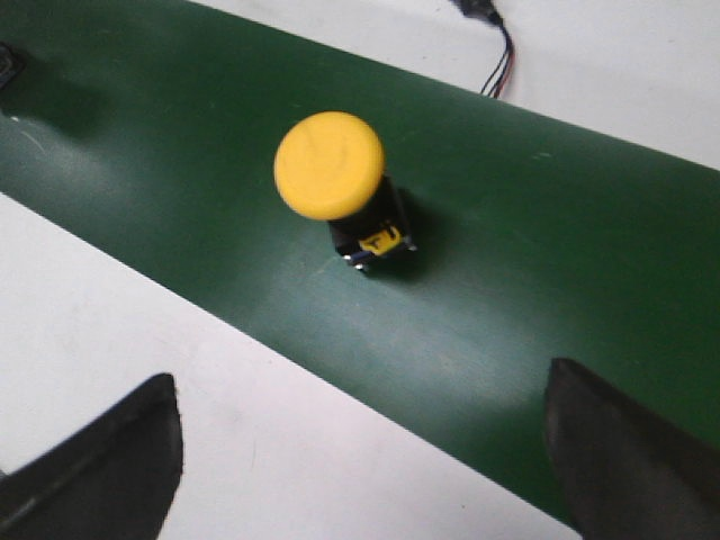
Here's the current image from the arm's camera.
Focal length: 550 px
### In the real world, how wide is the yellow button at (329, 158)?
3.5 cm.

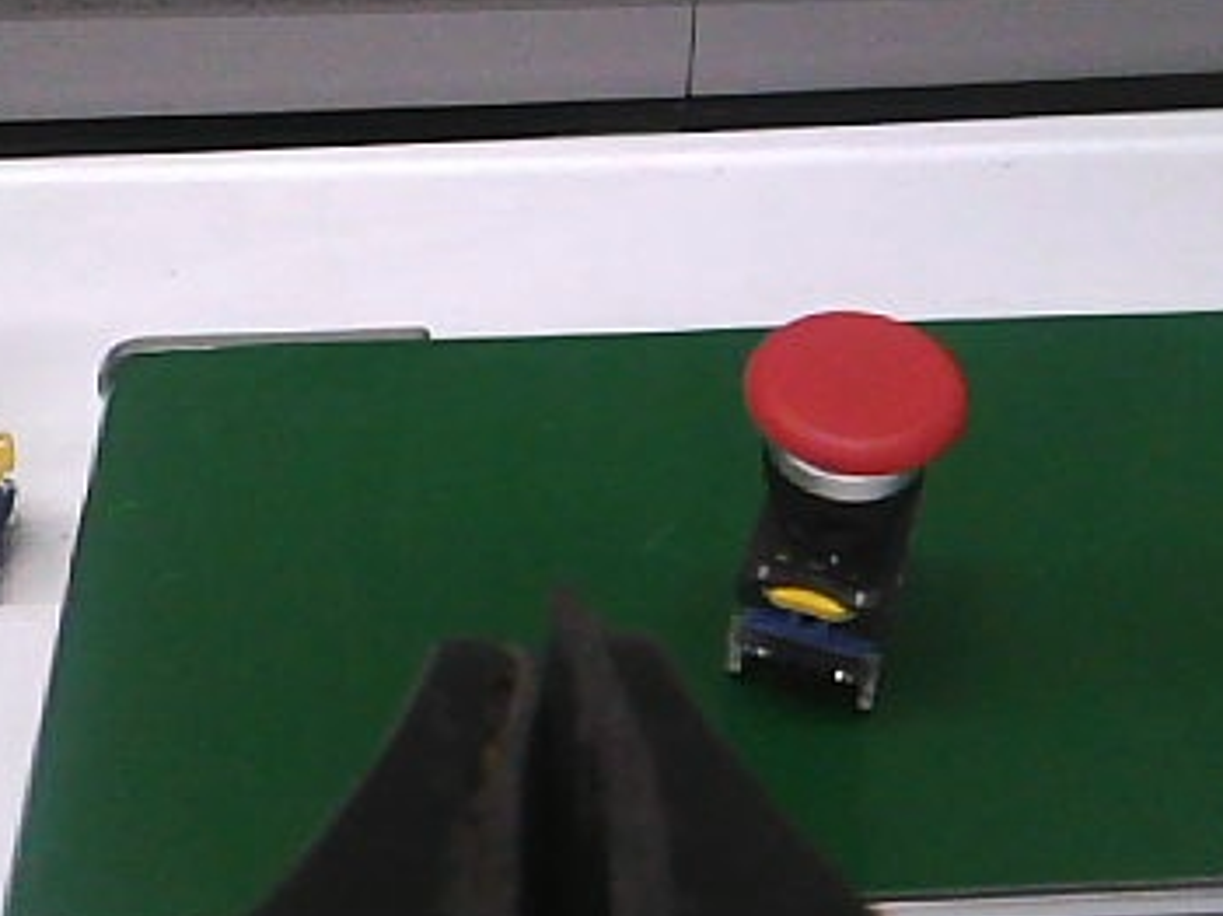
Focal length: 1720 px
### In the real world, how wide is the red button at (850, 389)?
3.9 cm.

